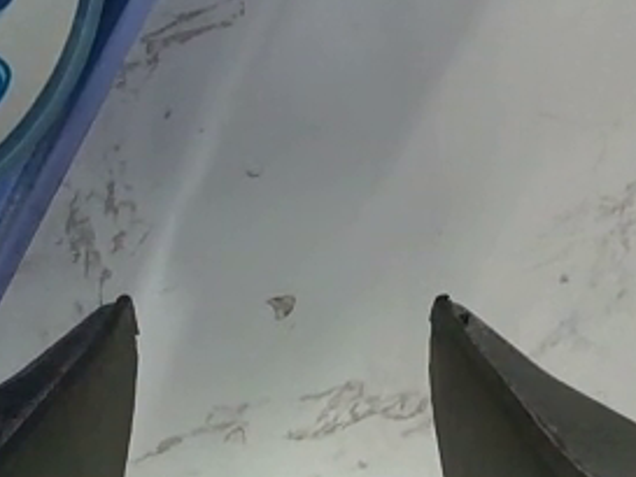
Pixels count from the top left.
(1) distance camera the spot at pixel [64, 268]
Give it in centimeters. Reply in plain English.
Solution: About 16.8 centimetres from the camera.
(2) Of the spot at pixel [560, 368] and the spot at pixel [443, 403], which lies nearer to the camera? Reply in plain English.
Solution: Going with the spot at pixel [443, 403].
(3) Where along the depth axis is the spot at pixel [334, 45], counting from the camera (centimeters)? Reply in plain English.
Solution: I'd say 16.4 centimetres.
